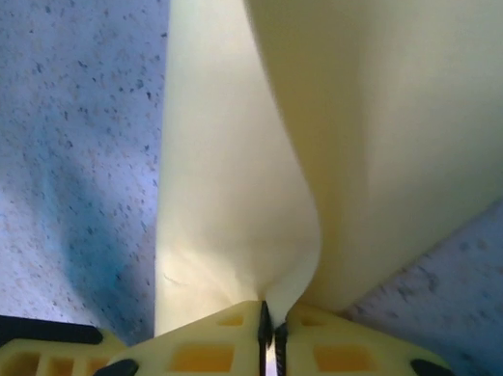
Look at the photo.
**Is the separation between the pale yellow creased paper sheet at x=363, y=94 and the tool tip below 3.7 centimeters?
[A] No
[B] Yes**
A

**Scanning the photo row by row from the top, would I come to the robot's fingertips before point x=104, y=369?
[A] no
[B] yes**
B

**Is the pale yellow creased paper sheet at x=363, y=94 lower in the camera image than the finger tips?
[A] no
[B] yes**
A

